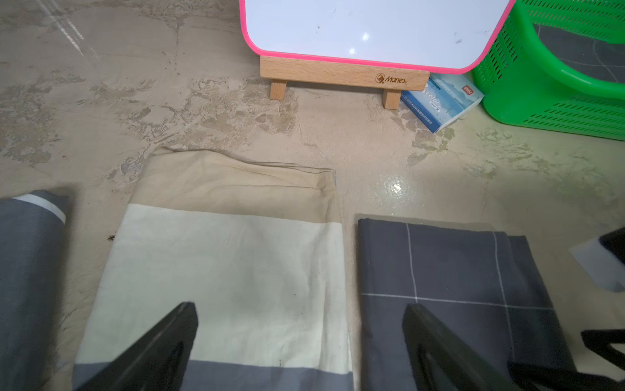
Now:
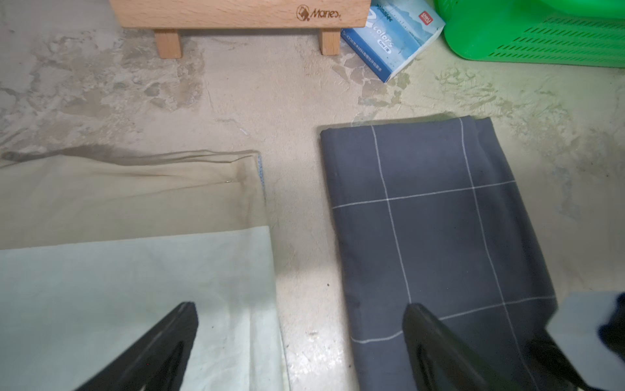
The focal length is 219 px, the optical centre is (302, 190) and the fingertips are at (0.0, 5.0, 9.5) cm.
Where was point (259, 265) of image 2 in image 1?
[334, 252]
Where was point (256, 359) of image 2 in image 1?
[329, 328]
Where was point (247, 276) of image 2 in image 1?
[325, 258]
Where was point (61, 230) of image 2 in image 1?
[194, 202]
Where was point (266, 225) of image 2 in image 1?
[340, 223]
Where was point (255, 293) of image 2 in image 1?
[330, 273]
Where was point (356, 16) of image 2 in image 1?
[417, 83]
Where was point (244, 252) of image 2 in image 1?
[322, 240]
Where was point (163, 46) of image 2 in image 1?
[274, 91]
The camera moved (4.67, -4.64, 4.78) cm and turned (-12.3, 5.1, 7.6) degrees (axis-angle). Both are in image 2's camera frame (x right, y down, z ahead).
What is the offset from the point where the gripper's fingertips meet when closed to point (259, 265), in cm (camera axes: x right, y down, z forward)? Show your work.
Match in image 1: (334, 252)
Lens distortion: small
With the camera's turn undone = (334, 252) rotated by (12.3, -5.1, -7.6) degrees = (318, 200)
Disparity in y = 200 − 265 = -65 px
Pixels from centre = 200 − 190 = 10 px
Depth = (focal length × move down − pixels from centre × move ahead) / disparity = (219 × (-4.64) − 10 × 4.78) / (-65) = (-1016.16 − 47.8) / (-65) = -1063.96 / (-65) = 16.4 cm
Right of the camera ≈ -3.3 cm
Down from the camera ≈ 5.3 cm
From the fingertips = (right, down, depth) − fingertips = (-3.3, 5.3, 16.4) − (0.0, 5.0, 9.5) = (-3.3, 0.3, 6.9) cm
If I closed now, would that point be between the fingertips? no
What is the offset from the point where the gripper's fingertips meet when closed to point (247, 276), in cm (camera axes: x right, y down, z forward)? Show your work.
Match in image 1: (325, 258)
Lens distortion: small
With the camera's turn undone = (325, 258) rotated by (12.3, -5.1, -7.6) degrees = (310, 207)
Disparity in y = 207 − 276 = -69 px
Pixels from centre = 207 − 190 = 17 px
Depth = (focal length × move down − pixels from centre × move ahead) / disparity = (219 × (-4.64) − 17 × 4.78) / (-69) = (-1016.16 − 81.26) / (-69) = -1097.42 / (-69) = 15.9 cm
Right of the camera ≈ -4.0 cm
Down from the camera ≈ 5.9 cm
From the fingertips = (right, down, depth) − fingertips = (-4.0, 5.9, 15.9) − (0.0, 5.0, 9.5) = (-4.0, 0.9, 6.4) cm
If I closed now, would that point be between the fingertips? no
